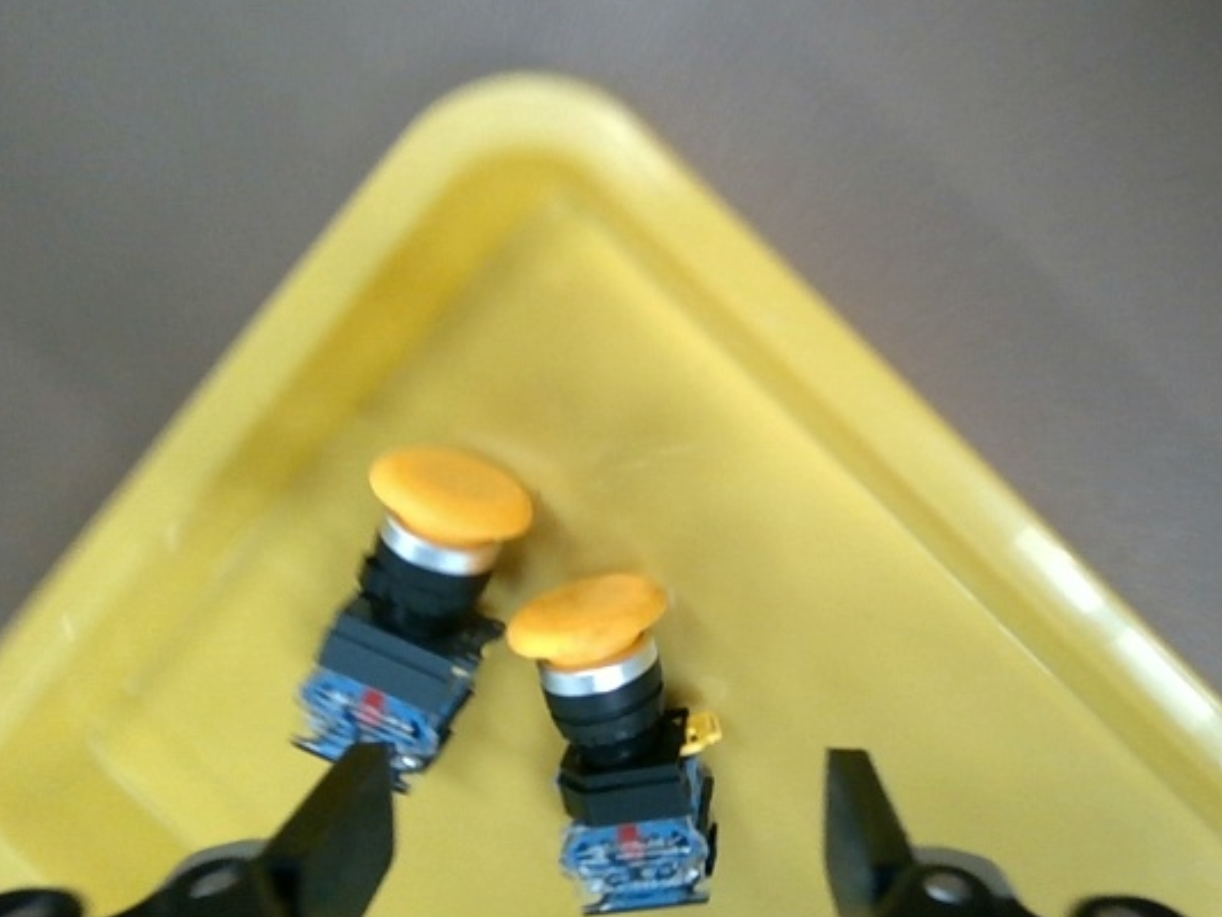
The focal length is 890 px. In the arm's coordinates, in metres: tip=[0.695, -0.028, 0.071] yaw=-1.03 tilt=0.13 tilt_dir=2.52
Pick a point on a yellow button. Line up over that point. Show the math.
Yellow button: at (451, 497)
Going straight down, the gripper lands at: (655, 659)
Gap right in the image: about -0.047 m
Gap up in the image: about 0.042 m
Image right, in the arm's axes = (cos(yaw), sin(yaw)) = (cos(-1.03), sin(-1.03)) = (0.515, -0.857)
Image up, in the arm's axes = (-sin(yaw), cos(yaw)) = (0.857, 0.515)
Move = gap right * image right + gap up * image up = -0.047 * (0.515, -0.857) + 0.042 * (0.857, 0.515) = (0.012, 0.062) m
New position = tip + move = (0.695, -0.028) + (0.012, 0.062) = (0.707, 0.034) m
Length of the move = sqrt(0.012^2 + 0.062^2) = 0.063 m
Lined up before moving (within 0.02 m)? 0.063 >= 0.02, so no
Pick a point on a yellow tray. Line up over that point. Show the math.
Yellow tray: at (534, 297)
Going straight down, the gripper lands at: (655, 659)
Gap right in the image: about -0.032 m
Gap up in the image: about 0.089 m
Image right, in the arm's axes = (cos(yaw), sin(yaw)) = (cos(-1.03), sin(-1.03)) = (0.515, -0.857)
Image up, in the arm's axes = (-sin(yaw), cos(yaw)) = (0.857, 0.515)
Move = gap right * image right + gap up * image up = -0.032 * (0.515, -0.857) + 0.089 * (0.857, 0.515) = (0.060, 0.073) m
New position = tip + move = (0.695, -0.028) + (0.060, 0.073) = (0.755, 0.045) m
Length of the move = sqrt(0.060^2 + 0.073^2) = 0.094 m
Lined up before moving (within 0.02 m)? 0.094 >= 0.02, so no
